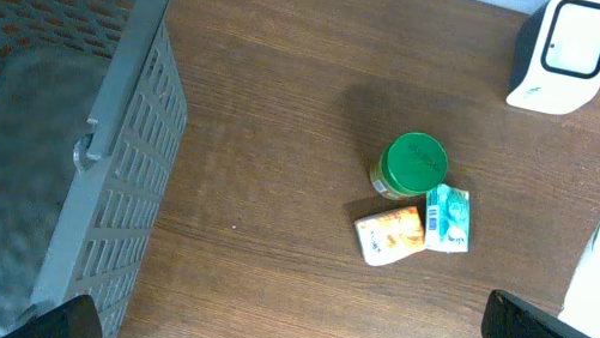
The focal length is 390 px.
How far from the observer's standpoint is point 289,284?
1.548 feet

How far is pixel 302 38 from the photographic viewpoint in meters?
0.535

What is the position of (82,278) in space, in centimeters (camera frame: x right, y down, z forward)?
(-14.5, 7.3, 25.3)

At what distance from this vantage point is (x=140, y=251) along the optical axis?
43.6 centimetres

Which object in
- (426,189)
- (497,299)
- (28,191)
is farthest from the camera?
(28,191)

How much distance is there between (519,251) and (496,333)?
1.573 ft

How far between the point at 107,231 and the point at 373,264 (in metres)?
0.296

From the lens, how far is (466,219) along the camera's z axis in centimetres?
46.2

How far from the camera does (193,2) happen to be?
1.754 feet

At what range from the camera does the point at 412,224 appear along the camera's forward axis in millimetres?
468

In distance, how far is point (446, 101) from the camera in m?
0.531

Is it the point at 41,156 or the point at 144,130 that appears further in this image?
the point at 41,156

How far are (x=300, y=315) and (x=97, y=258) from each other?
0.863 ft

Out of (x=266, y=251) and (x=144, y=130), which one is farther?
(x=266, y=251)

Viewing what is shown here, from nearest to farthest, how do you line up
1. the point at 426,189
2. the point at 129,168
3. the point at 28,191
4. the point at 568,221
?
the point at 129,168 → the point at 426,189 → the point at 28,191 → the point at 568,221

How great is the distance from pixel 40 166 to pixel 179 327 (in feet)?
0.852

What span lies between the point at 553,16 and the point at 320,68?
0.288 m

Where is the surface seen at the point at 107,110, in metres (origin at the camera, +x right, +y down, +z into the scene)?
(-0.112, -0.034, 0.223)

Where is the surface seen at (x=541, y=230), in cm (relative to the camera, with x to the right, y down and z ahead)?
(31.6, 8.1, 50.6)

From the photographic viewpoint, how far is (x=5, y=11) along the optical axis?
16.45 inches

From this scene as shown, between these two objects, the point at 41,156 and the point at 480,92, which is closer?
the point at 41,156

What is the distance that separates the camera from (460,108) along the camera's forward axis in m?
0.531

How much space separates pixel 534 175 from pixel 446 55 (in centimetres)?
20.1
